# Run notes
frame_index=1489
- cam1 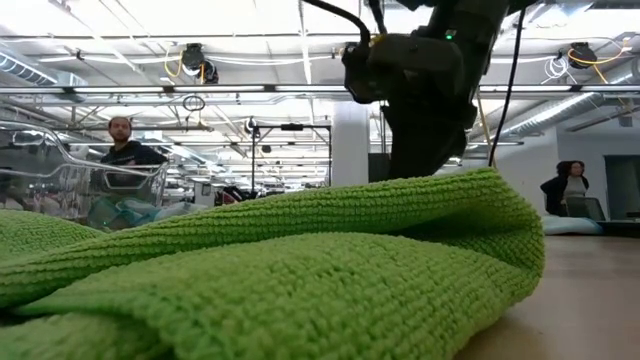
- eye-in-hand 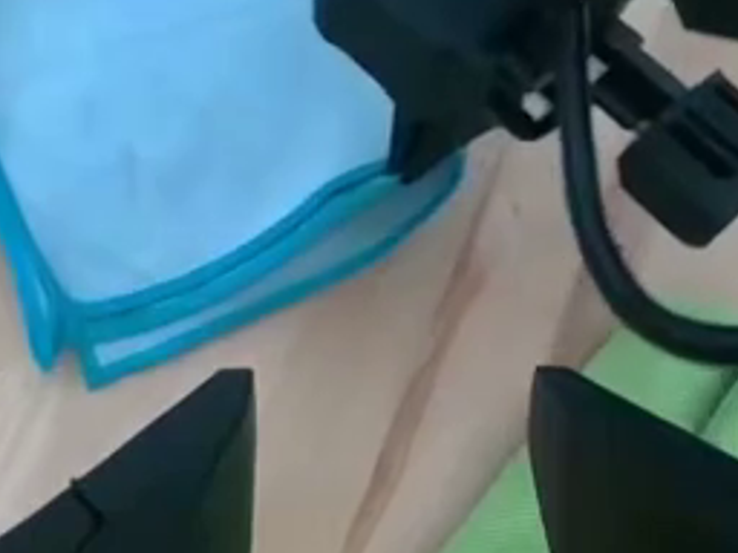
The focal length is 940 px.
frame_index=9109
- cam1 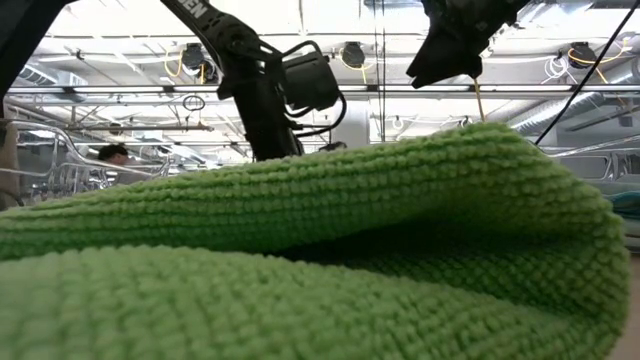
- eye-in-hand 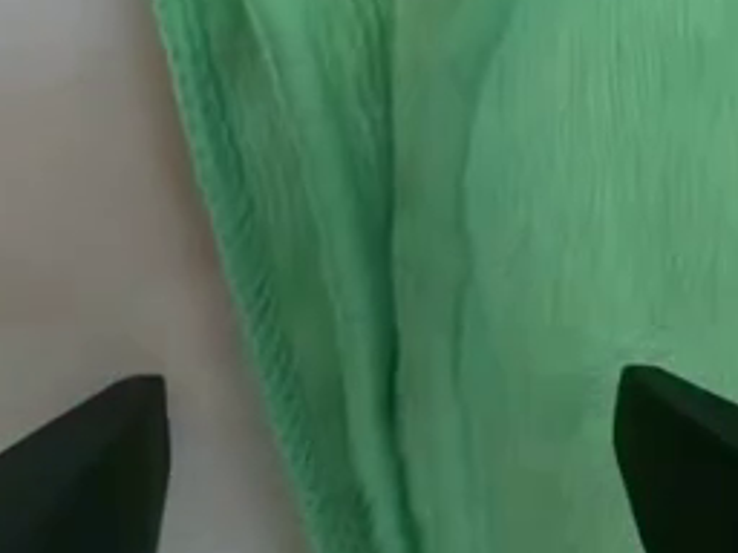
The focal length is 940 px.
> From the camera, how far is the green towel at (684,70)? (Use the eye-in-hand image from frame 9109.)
11.4 cm
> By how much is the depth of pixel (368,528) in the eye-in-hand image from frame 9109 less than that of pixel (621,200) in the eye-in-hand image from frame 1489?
29.5 cm
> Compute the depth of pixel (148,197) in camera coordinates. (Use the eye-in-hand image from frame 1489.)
36.1 cm
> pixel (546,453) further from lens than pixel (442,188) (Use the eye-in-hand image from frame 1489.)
nope
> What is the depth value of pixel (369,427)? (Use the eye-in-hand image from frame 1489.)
35.0 cm
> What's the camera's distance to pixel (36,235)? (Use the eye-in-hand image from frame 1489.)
34.8 cm
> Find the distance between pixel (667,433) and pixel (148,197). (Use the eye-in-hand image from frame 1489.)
30.0 cm
